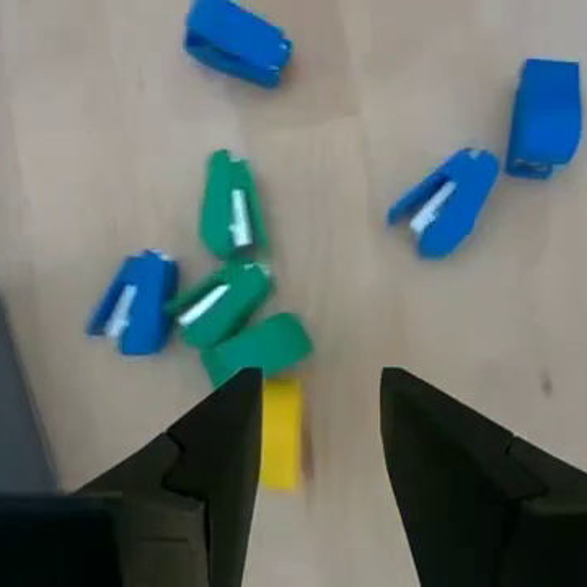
1. If a curtain were drawn across the photo starting from the right edge, would the blue staple remover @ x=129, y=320 be hidden before the centre is?
No.
2. If this photo were flipped vertically, which side would the blue staple remover be on, right or left?
Left.
